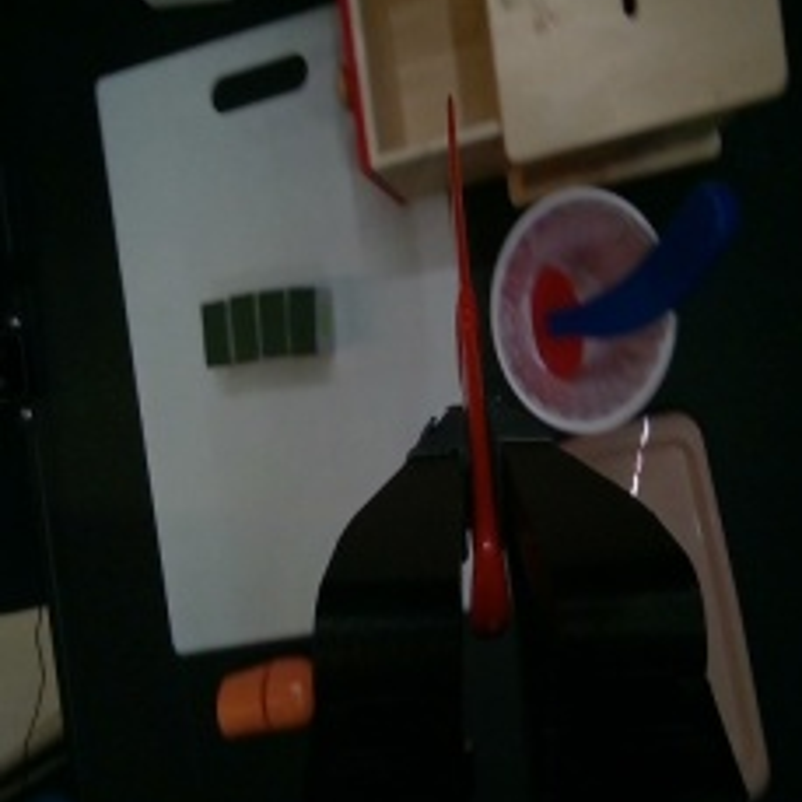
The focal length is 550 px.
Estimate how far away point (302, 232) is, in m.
0.429
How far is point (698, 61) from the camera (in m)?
0.292
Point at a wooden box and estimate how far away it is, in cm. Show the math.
Position in the image: (572, 47)
Endpoints: (344, 59), (782, 59)
Size in pixels = 782 − 344 = 438 px
Real size ≈ 24.5 cm
Depth = focal length × real size ÷ size in pixels = 550 × 24.5 ÷ 438 = 30.8 cm
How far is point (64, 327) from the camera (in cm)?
45.1
